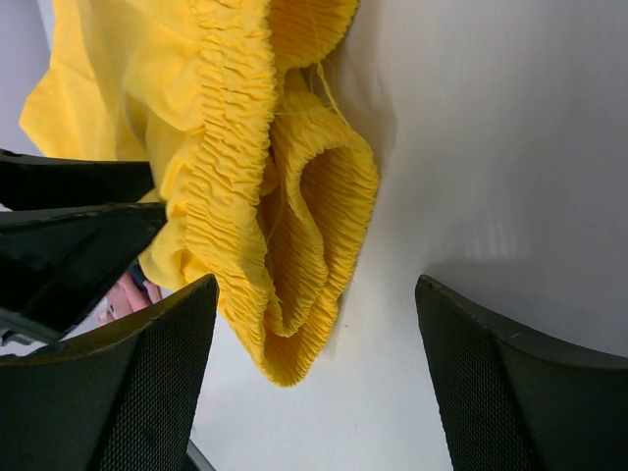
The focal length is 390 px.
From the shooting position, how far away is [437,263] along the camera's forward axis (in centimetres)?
15.2

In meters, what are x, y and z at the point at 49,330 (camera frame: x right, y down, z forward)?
(-0.132, 0.050, 0.189)

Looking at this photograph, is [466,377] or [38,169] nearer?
[466,377]

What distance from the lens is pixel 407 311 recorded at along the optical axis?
0.17 meters

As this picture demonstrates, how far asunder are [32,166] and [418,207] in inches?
8.46

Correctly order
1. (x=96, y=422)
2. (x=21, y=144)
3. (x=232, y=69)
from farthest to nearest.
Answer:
(x=21, y=144)
(x=232, y=69)
(x=96, y=422)

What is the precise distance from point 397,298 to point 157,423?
10.8 cm

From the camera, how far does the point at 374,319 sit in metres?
0.19

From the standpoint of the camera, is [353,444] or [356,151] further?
[353,444]

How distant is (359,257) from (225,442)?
12.85 inches

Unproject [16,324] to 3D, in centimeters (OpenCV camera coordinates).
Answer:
(-14.2, 4.6, 18.1)

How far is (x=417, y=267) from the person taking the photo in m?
0.16

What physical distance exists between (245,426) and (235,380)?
1.80 inches

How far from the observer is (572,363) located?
6.2 cm

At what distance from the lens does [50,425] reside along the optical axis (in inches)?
2.57

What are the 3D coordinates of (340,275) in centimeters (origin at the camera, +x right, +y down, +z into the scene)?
(1.1, 2.2, 18.3)

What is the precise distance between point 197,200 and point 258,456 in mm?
275

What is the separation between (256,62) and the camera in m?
0.13

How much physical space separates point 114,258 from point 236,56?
0.412 ft

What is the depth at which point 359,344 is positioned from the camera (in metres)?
0.20

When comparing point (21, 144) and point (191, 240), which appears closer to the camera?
point (191, 240)

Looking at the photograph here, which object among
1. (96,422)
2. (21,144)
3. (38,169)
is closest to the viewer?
(96,422)

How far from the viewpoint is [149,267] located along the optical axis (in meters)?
0.22
